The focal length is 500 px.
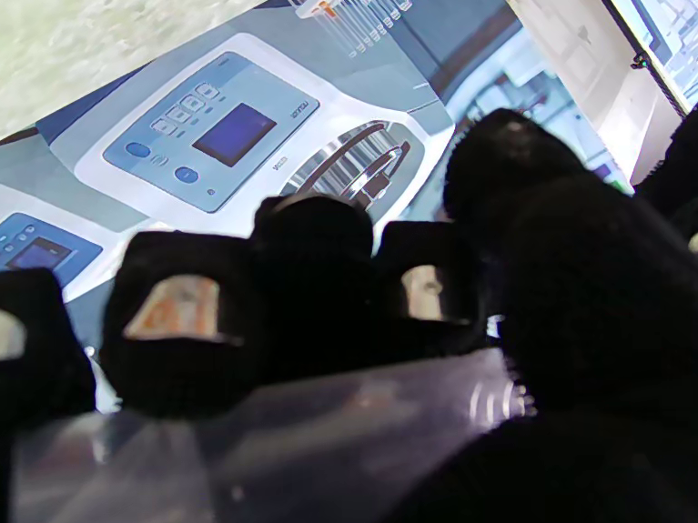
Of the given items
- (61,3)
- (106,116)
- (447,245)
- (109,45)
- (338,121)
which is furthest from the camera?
(338,121)

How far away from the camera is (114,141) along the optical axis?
23.81 inches

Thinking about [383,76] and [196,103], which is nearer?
[196,103]

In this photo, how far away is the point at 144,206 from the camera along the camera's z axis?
0.603 metres

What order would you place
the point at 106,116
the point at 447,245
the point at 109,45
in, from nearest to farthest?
1. the point at 447,245
2. the point at 109,45
3. the point at 106,116

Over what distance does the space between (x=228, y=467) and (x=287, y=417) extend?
1.1cm

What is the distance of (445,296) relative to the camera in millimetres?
91

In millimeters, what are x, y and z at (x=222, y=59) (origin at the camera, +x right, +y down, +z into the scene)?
(-201, -321, 757)

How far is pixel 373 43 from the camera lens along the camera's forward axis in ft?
3.391

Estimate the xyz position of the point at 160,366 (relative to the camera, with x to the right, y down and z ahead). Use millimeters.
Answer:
(-25, 14, 63)

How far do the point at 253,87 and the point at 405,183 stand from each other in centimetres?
32.2

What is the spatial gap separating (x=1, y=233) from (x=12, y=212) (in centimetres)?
2.8

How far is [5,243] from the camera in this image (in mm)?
495

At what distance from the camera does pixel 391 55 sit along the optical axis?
1054mm

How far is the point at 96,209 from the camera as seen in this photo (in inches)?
22.31

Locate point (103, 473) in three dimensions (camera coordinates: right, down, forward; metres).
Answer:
(-0.032, 0.028, 0.063)

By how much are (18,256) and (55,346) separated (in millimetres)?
541

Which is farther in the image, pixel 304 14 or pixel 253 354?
pixel 304 14

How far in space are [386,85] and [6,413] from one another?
1019 mm

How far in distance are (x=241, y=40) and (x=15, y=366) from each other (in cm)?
84.2

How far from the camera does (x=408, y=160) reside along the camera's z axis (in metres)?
0.951

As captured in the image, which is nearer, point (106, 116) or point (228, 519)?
point (228, 519)

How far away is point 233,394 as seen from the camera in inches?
2.73
